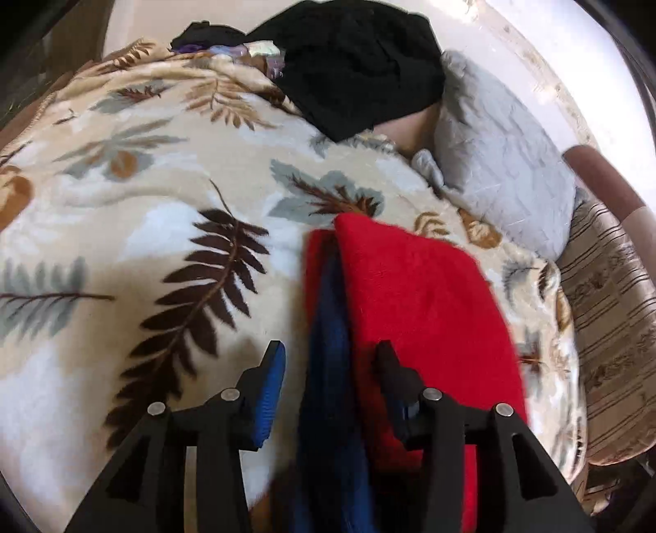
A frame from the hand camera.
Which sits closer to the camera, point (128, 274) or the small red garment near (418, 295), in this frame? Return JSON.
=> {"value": "point (128, 274)"}
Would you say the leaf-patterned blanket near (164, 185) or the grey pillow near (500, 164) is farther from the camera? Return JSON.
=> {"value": "grey pillow"}
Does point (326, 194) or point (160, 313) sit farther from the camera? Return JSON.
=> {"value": "point (326, 194)"}
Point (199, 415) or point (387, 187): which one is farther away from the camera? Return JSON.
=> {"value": "point (387, 187)"}
